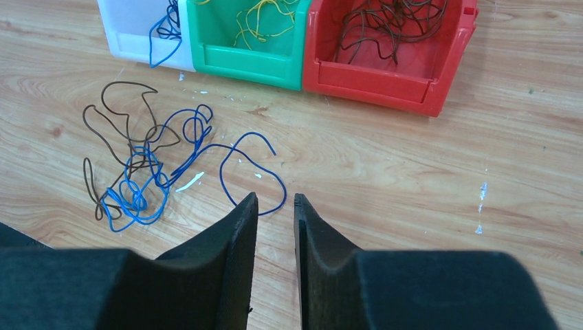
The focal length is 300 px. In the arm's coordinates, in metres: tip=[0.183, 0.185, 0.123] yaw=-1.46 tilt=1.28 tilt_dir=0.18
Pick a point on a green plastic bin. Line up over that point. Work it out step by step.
Green plastic bin: at (270, 64)
Where the gripper would land: (311, 238)
Offset right in the picture: about -0.026 m
Offset up in the picture: about 0.152 m
Picture right, in the arm's axes = (cos(yaw), sin(yaw)) = (cos(-1.46), sin(-1.46)) = (0.111, -0.994)
Picture up, in the arm's axes = (-sin(yaw), cos(yaw)) = (0.994, 0.111)
Move = offset right * picture right + offset up * picture up = -0.026 * (0.111, -0.994) + 0.152 * (0.994, 0.111) = (0.148, 0.043) m
Goal = tip + move = (0.183, 0.185) + (0.148, 0.043) = (0.331, 0.228) m
Length of the move = sqrt(0.148^2 + 0.043^2) = 0.154 m
Lined up to begin with (within 0.02 m)? 0.154 >= 0.02, so no
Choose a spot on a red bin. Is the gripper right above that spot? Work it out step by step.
Red bin: at (408, 85)
Where the gripper would land: (311, 238)
Offset right in the picture: about 0.089 m
Offset up in the picture: about 0.111 m
Picture right, in the arm's axes = (cos(yaw), sin(yaw)) = (cos(-1.46), sin(-1.46)) = (0.111, -0.994)
Picture up, in the arm's axes = (-sin(yaw), cos(yaw)) = (0.994, 0.111)
Move = offset right * picture right + offset up * picture up = 0.089 * (0.111, -0.994) + 0.111 * (0.994, 0.111) = (0.120, -0.076) m
Goal = tip + move = (0.183, 0.185) + (0.120, -0.076) = (0.303, 0.109) m
Length of the move = sqrt(0.120^2 + (-0.076)^2) = 0.142 m
Lined up (within 0.02 m)? 0.142 >= 0.02, so no
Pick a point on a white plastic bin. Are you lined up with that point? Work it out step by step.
White plastic bin: at (130, 16)
Where the gripper would land: (311, 238)
Offset right in the picture: about -0.202 m
Offset up in the picture: about 0.256 m
Picture right, in the arm's axes = (cos(yaw), sin(yaw)) = (cos(-1.46), sin(-1.46)) = (0.111, -0.994)
Picture up, in the arm's axes = (-sin(yaw), cos(yaw)) = (0.994, 0.111)
Move = offset right * picture right + offset up * picture up = -0.202 * (0.111, -0.994) + 0.256 * (0.994, 0.111) = (0.232, 0.229) m
Goal = tip + move = (0.183, 0.185) + (0.232, 0.229) = (0.415, 0.414) m
Length of the move = sqrt(0.232^2 + 0.229^2) = 0.326 m
Lined up (within 0.02 m)? 0.326 >= 0.02, so no
